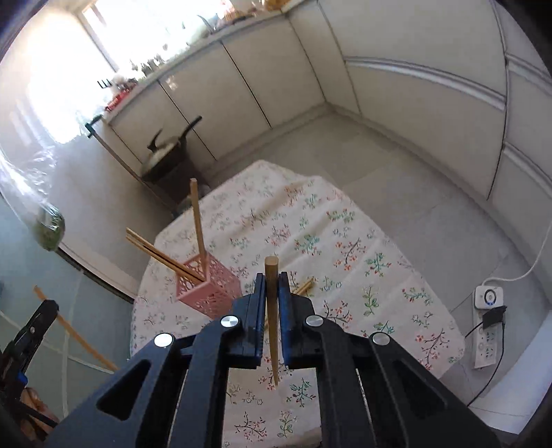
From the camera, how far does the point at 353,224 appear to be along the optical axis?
360 millimetres

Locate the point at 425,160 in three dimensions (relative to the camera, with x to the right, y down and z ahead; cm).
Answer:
(60.5, -26.1, 68.4)

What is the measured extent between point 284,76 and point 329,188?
3.211ft

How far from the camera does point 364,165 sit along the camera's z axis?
2.721 ft

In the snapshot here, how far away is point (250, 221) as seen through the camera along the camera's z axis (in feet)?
1.56

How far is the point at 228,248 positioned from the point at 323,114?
1195mm

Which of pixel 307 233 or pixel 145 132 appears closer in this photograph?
pixel 307 233

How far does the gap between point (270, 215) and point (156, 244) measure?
0.42 metres

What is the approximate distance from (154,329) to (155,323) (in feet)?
0.05

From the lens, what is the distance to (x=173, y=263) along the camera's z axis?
0.33 metres

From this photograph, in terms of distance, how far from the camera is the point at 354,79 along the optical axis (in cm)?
75.2

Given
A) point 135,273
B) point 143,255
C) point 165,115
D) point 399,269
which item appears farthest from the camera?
point 165,115

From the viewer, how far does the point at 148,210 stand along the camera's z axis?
1.01 metres

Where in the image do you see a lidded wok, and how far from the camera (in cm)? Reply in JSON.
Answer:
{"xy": [164, 152], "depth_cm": 88.9}

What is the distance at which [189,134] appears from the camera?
1.11m

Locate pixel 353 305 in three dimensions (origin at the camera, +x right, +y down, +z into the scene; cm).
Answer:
(11.1, 11.6, 27.7)

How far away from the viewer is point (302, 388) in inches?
8.86

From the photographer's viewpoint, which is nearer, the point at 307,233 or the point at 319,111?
the point at 307,233

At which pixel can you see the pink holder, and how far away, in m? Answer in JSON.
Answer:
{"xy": [209, 290], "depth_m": 0.297}
